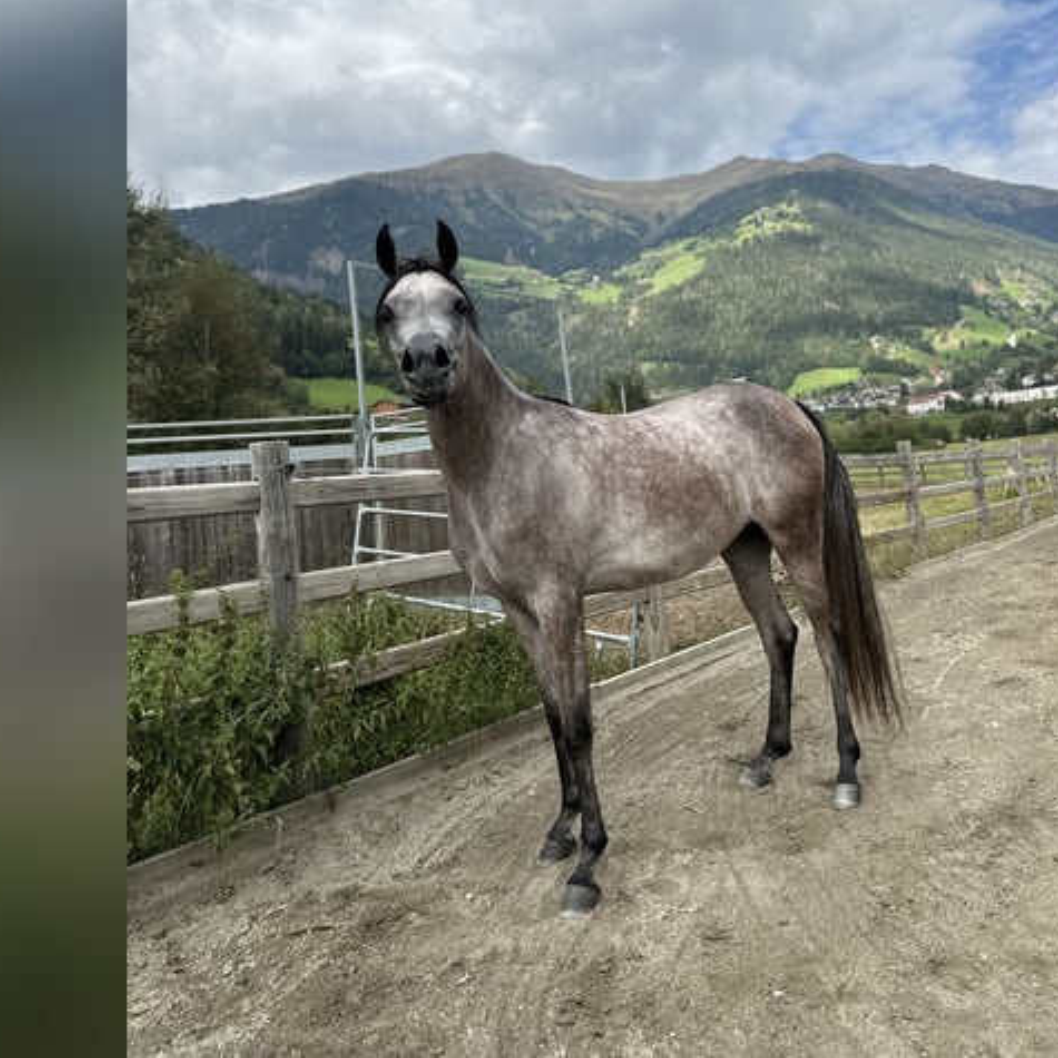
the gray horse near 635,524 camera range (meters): 2.98
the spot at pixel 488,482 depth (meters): 2.78
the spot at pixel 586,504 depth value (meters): 2.88
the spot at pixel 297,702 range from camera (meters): 3.10
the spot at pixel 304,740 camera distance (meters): 3.14
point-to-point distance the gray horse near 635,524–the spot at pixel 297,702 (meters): 1.28
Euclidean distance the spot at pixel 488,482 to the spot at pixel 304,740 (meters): 1.17
